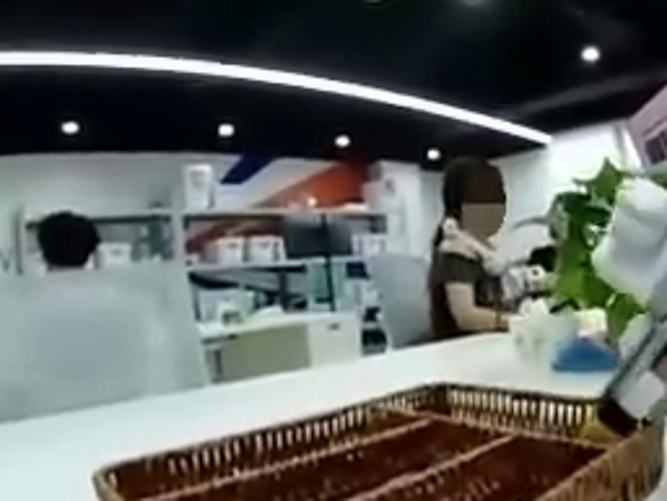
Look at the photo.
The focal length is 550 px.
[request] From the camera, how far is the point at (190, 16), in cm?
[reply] 312.6 centimetres, roughly.
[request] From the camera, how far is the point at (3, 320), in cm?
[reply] 87.4 centimetres, roughly.
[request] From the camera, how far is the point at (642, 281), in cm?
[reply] 30.7 centimetres, roughly.
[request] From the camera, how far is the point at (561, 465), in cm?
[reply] 31.8 centimetres, roughly.
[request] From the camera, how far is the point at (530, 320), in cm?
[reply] 91.5 centimetres, roughly.
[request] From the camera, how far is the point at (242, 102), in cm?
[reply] 471.9 centimetres, roughly.
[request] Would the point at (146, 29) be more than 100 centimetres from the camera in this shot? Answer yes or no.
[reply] yes
